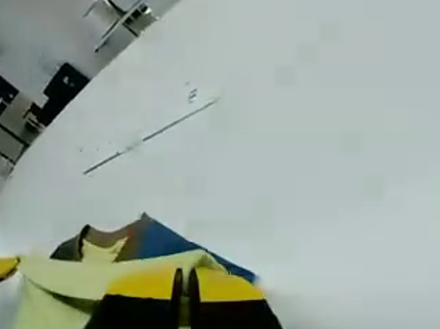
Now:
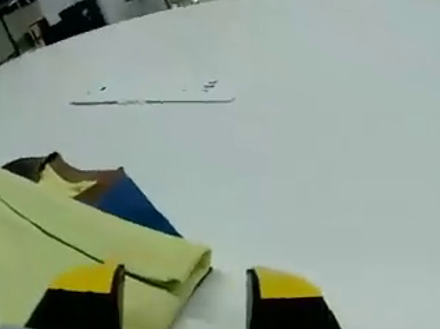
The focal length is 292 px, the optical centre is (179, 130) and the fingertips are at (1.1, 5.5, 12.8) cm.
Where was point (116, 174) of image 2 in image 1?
[142, 222]
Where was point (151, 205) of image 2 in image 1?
[179, 236]
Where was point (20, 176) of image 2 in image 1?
[65, 261]
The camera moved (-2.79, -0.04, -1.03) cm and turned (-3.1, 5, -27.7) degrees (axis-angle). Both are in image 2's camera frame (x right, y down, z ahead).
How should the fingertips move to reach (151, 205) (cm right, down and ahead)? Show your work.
Same point in image 1: (179, 236)
Lens distortion: small
With the camera's turn undone = (179, 236) rotated by (3.1, -5, 27.7) degrees = (109, 202)
Shift in x = 109 - 151 = -42 px
Pixels from centre = 109 - 179 = -70 px
Depth = (focal length * move right - pixels from centre * move ahead) / shift = (292 * (-2.79) - (-70) * (-1.03)) / (-42) = (-814.68 - 72.1) / (-42) = -886.78 / (-42) = 21.1 cm
Right of the camera ~ -2.1 cm
Down from the camera ~ 5.6 cm
From the fingertips = (right, down, depth) - fingertips = (-2.1, 5.6, 21.1) - (1.1, 5.5, 12.8) = (-3.2, 0.1, 8.3) cm
Would the fingertips close on that exact spot? no
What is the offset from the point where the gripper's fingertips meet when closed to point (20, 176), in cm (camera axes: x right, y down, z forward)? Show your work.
Same point in image 1: (65, 261)
Lens distortion: too large to triangulate
Depth ~ 30.2 cm
Right of the camera ~ -18.7 cm
Down from the camera ~ 5.4 cm
From the fingertips = (right, down, depth) - fingertips = (-18.7, 5.4, 30.2) - (1.1, 5.5, 12.8) = (-19.8, -0.1, 17.4) cm
Would the fingertips close on that exact spot? no
